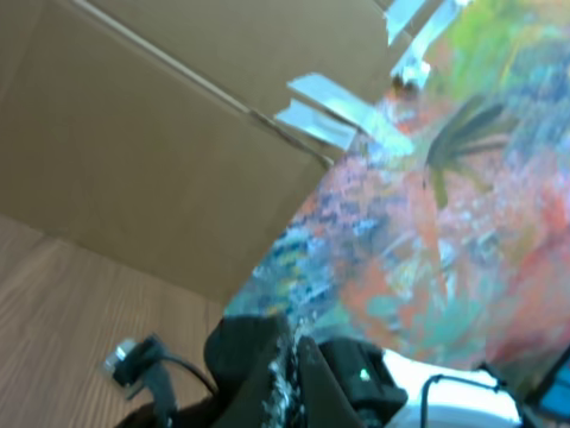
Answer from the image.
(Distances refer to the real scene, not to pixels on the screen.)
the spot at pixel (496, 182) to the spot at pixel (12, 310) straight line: 1.08 m
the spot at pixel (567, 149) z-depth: 0.98 m
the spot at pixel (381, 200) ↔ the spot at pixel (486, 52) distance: 0.39 m
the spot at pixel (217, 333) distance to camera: 0.31 m
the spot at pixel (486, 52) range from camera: 0.82 m
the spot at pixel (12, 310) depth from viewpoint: 0.62 m
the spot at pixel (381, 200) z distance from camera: 0.94 m
